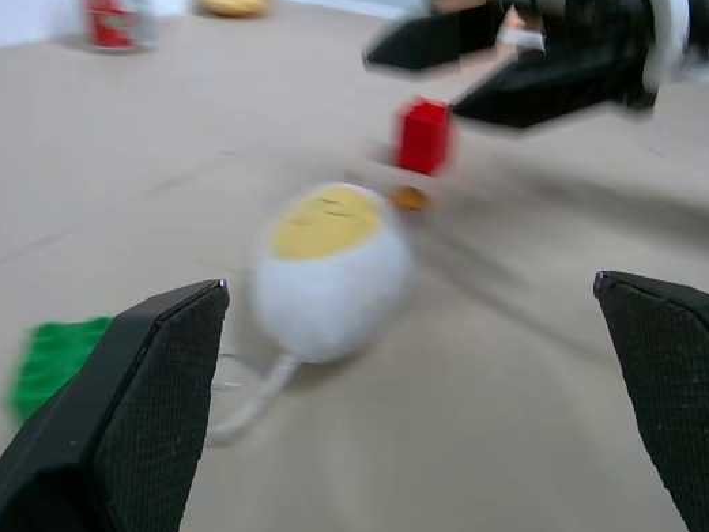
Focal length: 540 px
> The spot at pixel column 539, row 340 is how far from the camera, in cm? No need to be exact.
23
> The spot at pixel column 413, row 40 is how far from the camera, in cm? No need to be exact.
24
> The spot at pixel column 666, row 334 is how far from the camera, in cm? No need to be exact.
8
